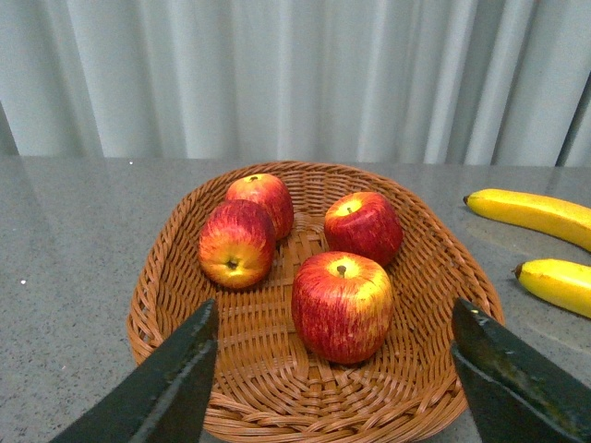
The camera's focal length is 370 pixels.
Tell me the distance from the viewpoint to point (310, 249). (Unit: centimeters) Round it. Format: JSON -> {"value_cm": 38}
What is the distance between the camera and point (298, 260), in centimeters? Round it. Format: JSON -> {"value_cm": 37}
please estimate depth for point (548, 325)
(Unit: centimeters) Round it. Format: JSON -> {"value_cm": 31}
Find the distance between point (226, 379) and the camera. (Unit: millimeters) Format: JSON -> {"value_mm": 239}
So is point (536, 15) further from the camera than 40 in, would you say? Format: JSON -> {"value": false}
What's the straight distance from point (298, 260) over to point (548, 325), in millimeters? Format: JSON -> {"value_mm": 224}
